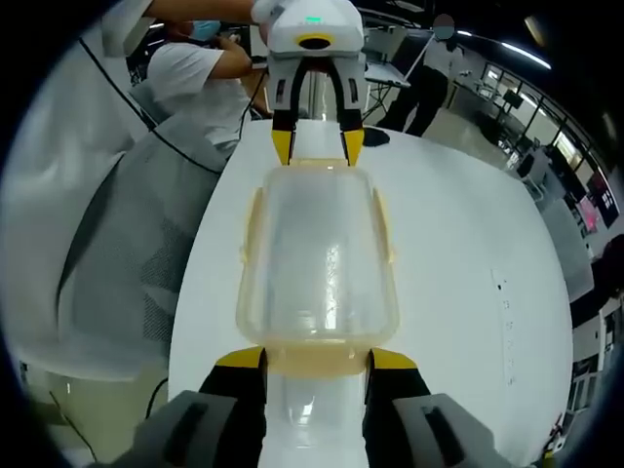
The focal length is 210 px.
Quick one: pixel 455,218 or pixel 210,264, which is farther out from the camera? Tell me briefly.

Pixel 455,218 sits farther back.

nearer the camera? pixel 156,331 or pixel 448,197
Tell me briefly.

The nearer one is pixel 156,331.

What's the range from the camera to pixel 162,347? Tell me briefly.

22.1 centimeters, roughly.

If you stretched a string from pixel 210,264 straight to pixel 448,197, how long would it be? Tell me briefly.

Close to 50.9 centimeters.

Pixel 199,266 is how far from the camera? Tell me briefly.

It's about 28.5 centimeters away.

the depth at pixel 188,212? Tell me briefly.

Maybe 34.5 centimeters.

